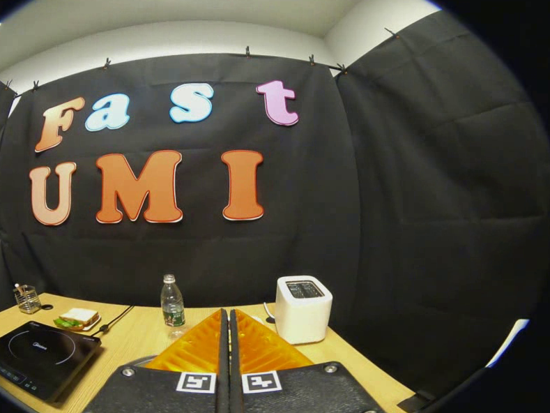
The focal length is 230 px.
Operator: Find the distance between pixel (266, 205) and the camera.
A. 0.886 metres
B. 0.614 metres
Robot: A
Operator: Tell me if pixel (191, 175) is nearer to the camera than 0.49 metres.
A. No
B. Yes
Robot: A
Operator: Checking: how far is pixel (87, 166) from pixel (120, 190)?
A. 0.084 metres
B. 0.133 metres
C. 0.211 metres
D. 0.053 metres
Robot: C
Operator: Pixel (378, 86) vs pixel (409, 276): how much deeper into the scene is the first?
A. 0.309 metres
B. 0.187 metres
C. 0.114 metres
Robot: C
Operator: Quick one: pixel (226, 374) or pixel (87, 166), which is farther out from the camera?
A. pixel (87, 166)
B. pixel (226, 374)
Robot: A
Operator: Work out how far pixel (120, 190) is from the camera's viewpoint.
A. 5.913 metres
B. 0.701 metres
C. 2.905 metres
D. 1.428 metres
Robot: B
